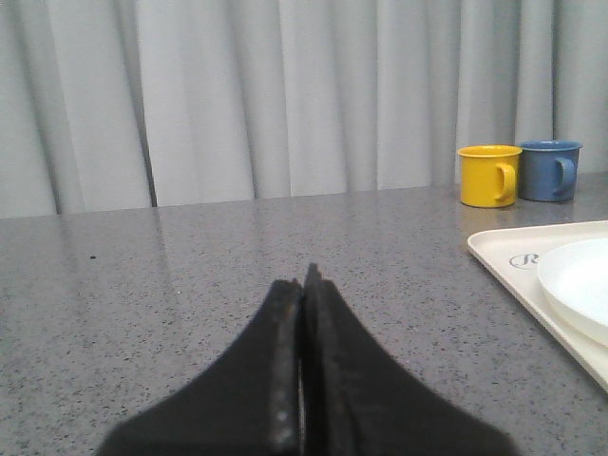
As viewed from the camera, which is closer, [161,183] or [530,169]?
[530,169]

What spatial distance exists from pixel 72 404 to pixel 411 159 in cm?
56.3

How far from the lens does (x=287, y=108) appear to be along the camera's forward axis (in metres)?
0.69

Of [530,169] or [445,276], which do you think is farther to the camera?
[530,169]

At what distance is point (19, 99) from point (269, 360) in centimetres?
72.7

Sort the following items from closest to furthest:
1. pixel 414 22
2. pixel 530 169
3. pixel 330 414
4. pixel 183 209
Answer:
1. pixel 330 414
2. pixel 530 169
3. pixel 414 22
4. pixel 183 209

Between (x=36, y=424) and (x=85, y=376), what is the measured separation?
4.3 centimetres

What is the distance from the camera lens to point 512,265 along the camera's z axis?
1.342ft

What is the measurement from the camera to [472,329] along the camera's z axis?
12.55 inches

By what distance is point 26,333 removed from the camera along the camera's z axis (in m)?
0.37

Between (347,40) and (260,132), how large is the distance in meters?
0.18

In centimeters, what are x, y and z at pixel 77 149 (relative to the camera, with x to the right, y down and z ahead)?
(-33.5, -8.4, 69.1)

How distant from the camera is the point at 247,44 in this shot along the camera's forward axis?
670 mm

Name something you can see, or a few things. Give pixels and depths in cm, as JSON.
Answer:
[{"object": "tray", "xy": [503, 261], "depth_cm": 41.7}]

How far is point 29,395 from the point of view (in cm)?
28.9

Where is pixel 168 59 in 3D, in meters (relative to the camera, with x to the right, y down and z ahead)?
(-0.191, -0.207, 0.659)

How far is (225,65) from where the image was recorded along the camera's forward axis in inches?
26.12

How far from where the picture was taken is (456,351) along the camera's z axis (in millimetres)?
295
